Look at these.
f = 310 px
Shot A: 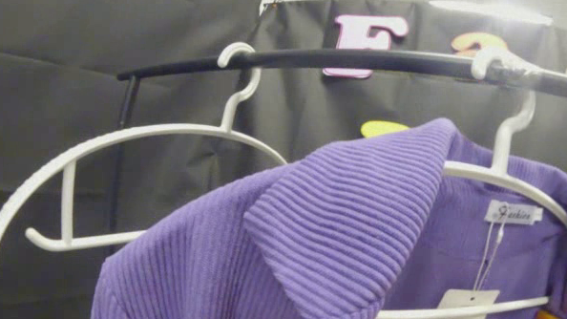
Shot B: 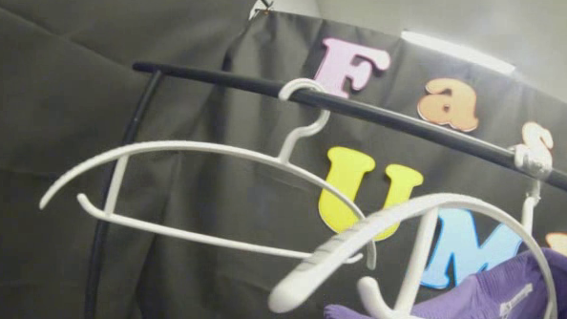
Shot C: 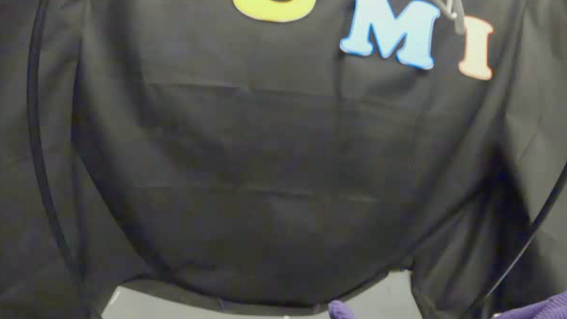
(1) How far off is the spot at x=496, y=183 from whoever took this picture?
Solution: About 42 inches.
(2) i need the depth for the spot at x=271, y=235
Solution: About 41 inches.
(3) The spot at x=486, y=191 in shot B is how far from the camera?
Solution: About 35 inches.
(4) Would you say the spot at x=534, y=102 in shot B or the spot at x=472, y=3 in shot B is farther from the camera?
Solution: The spot at x=472, y=3 in shot B.
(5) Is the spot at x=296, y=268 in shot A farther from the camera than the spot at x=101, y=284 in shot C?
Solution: No.
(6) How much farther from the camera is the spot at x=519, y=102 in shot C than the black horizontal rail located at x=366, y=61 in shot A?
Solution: 29 inches.
